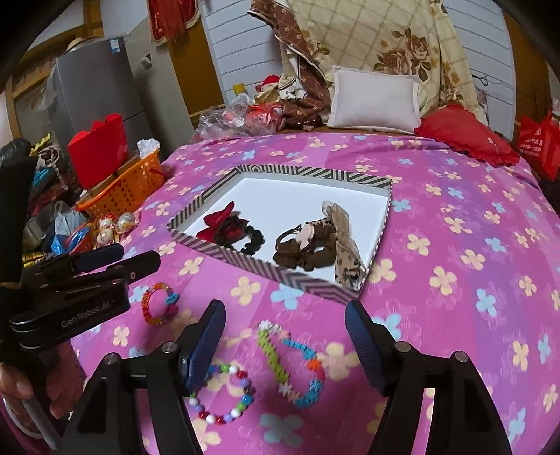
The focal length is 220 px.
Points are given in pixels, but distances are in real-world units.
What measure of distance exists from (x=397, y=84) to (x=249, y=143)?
728 millimetres

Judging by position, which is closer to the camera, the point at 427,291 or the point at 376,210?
the point at 427,291

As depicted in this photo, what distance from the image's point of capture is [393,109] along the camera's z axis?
2.150 feet

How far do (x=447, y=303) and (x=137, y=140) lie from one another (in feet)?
5.330

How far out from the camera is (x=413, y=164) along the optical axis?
409mm

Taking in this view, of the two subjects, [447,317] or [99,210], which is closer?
[447,317]

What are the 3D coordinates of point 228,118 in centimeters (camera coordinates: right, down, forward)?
(-26.3, -64.4, 90.5)

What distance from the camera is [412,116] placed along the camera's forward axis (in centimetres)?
63.8

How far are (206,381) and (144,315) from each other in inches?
5.56

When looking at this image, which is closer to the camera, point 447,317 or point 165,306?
point 447,317

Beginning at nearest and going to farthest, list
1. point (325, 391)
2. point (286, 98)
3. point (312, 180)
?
point (325, 391)
point (312, 180)
point (286, 98)

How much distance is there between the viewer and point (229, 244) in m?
0.316

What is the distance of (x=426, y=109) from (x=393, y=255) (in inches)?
35.80

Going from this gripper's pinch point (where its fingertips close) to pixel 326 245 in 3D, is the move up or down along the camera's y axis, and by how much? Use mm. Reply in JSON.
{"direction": "up", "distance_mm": 41}

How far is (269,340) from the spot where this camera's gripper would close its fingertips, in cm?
9.4

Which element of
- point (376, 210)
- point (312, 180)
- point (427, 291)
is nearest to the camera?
point (427, 291)

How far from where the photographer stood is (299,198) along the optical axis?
372 mm

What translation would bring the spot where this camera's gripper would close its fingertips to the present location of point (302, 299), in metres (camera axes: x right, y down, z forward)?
(0.021, 0.020, 0.105)

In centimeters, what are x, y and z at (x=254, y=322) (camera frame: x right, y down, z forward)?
(-3.0, 8.0, 22.5)

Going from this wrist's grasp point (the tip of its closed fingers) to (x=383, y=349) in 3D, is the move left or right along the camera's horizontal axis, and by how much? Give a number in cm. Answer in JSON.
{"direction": "right", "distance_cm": 4.0}

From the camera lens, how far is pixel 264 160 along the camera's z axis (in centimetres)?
55.3

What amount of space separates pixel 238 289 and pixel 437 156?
1.922 feet

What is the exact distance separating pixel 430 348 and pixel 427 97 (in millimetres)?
1052

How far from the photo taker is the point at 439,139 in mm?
496

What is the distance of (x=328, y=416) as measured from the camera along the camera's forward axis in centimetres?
14.1

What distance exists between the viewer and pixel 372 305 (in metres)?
0.210

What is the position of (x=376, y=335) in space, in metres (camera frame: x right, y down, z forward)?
(0.041, 0.038, 0.082)
